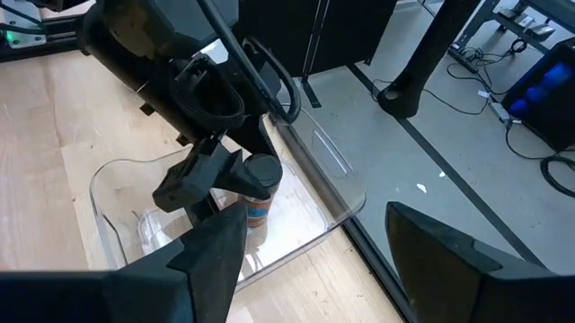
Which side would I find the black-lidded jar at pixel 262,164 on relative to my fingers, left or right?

left

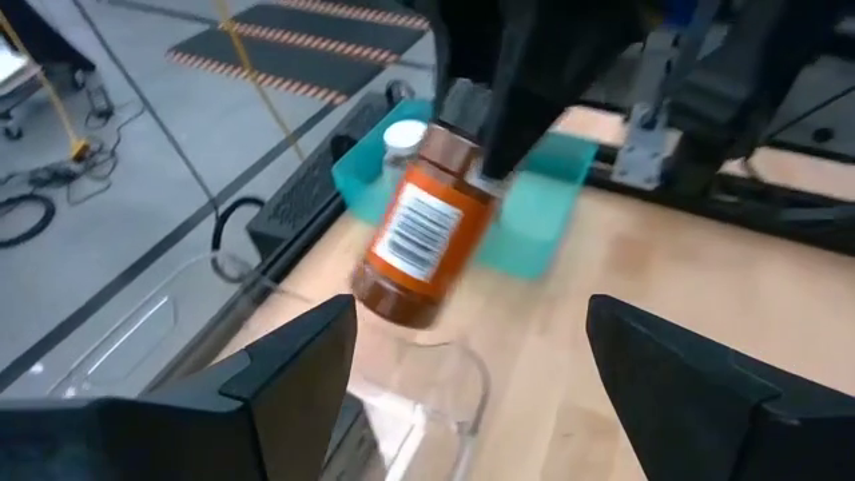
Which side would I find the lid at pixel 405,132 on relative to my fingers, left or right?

left

